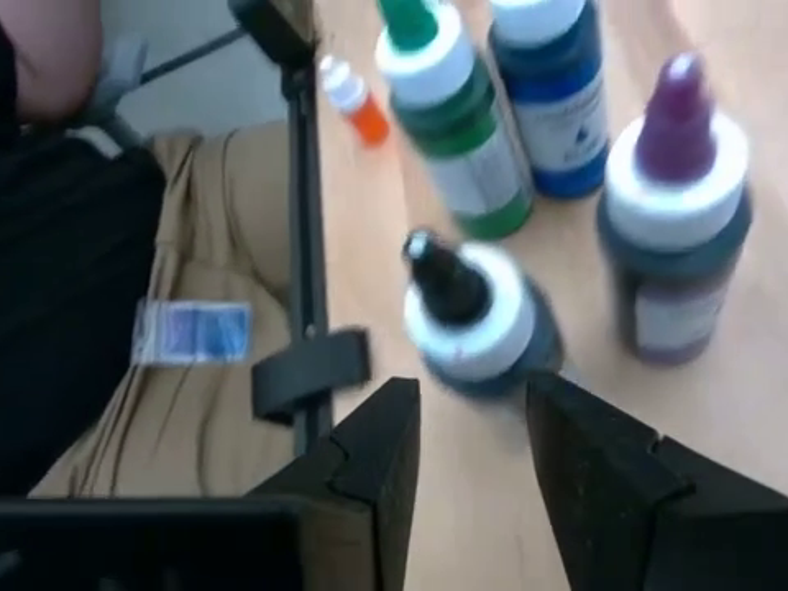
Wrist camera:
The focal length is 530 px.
Q: In the end effector's frame, where vertically is the small orange bottle at (345, 89) compared with the gripper's line of pointing (centimetres)?
A: up by 6.0
Q: The blue-capped bottle at (545, 41): still ahead of the fingertips after they advance 4.8 cm in the direction they face? Yes or no?
A: yes
Q: Determine the vertical component, in the gripper camera image, of the blue-capped bottle at (545, 41)'s offset from the gripper's pointing line. Measure in centimetres.
A: up by 7.2
Q: how far left-right is the purple-tipped bottle at (673, 214) relative to the hand
Measure in centimetres.
A: right by 4.1
